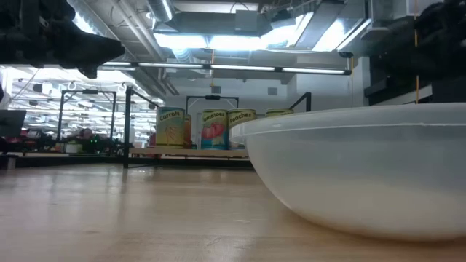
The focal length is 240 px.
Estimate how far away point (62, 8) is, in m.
0.389
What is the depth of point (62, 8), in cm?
38.8
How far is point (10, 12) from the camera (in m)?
0.370
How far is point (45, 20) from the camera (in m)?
0.362
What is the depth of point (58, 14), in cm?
38.4
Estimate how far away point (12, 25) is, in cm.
38.4
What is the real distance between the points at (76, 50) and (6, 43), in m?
0.099
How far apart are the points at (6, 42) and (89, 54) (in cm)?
11.4
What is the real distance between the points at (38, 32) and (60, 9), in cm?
11.5
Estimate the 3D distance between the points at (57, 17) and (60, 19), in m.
0.009
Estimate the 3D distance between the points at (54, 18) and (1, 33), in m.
0.073
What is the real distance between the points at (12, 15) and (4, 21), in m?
0.015
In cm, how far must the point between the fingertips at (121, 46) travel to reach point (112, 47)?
2.0
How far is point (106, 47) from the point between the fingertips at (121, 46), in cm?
2.7
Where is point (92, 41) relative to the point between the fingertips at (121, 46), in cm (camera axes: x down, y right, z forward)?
0.2, -3.3, -2.7
